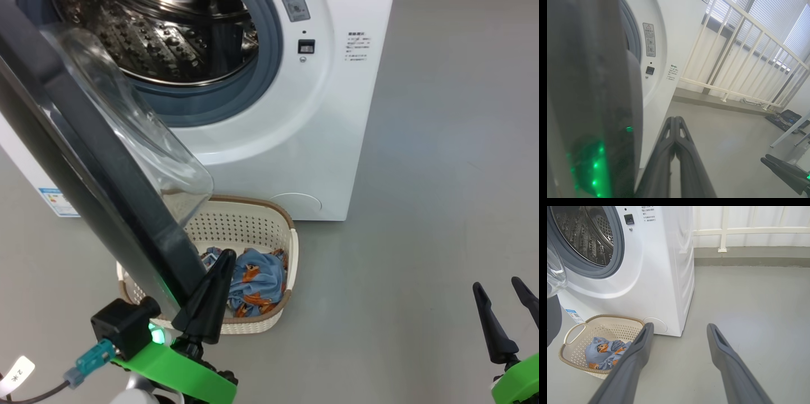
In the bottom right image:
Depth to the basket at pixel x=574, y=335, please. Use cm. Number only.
49.1

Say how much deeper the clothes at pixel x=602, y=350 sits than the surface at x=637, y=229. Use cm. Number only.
13.9

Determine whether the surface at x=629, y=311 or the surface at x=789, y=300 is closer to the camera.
surface at x=629, y=311

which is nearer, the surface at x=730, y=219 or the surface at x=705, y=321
surface at x=705, y=321

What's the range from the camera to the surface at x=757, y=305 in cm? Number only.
68.2

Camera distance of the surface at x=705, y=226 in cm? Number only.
103.5

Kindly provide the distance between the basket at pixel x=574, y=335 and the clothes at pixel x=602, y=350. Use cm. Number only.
12.9

